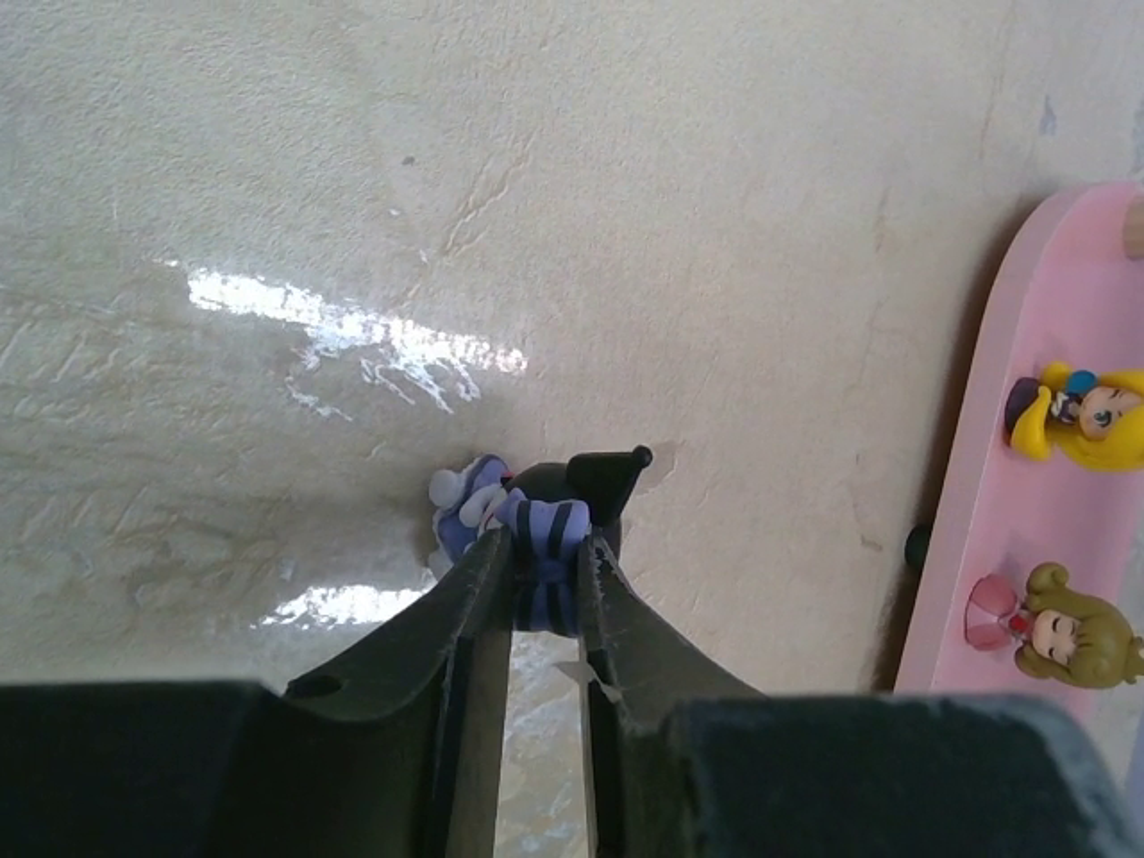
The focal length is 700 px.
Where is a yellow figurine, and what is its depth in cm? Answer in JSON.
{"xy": [1082, 412], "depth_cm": 26.3}
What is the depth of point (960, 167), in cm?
29.2
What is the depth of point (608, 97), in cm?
19.4
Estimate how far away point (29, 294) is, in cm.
13.0
